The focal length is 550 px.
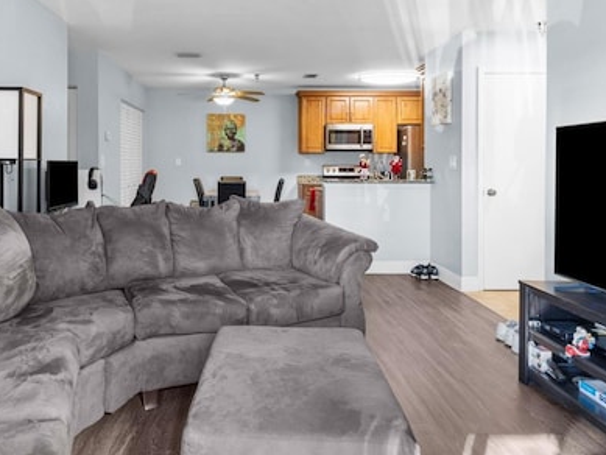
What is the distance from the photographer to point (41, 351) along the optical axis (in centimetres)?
200

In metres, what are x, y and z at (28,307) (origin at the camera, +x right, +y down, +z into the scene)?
(-1.37, 0.40, 2.65)

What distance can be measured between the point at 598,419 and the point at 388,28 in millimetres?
3837

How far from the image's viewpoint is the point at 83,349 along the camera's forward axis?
7.57 ft

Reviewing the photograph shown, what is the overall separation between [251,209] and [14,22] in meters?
2.24

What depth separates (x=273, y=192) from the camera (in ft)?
31.2

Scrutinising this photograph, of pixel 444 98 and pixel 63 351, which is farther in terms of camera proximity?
pixel 444 98

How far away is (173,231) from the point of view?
3.56m

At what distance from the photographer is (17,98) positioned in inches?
125

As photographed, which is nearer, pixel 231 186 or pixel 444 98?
pixel 444 98

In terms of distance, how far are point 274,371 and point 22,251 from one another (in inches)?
59.1

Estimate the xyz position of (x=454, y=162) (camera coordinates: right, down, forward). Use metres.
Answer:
(1.52, -0.67, 5.80)

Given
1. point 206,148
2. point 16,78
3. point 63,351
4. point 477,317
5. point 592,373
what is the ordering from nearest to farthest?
point 63,351 < point 592,373 < point 16,78 < point 477,317 < point 206,148

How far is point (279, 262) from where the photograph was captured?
149 inches

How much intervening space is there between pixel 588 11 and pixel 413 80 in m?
4.91

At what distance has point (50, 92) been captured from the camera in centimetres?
457

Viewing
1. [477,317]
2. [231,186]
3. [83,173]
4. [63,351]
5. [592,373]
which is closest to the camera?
[63,351]

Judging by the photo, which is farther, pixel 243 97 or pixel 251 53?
pixel 243 97

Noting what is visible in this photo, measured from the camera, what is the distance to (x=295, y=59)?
22.1 feet

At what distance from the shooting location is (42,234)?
2.96 meters

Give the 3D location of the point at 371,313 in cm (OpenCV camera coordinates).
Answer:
(54, 69, 463)

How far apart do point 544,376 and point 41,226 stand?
2.84m

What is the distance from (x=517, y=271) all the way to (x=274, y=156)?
4886 millimetres
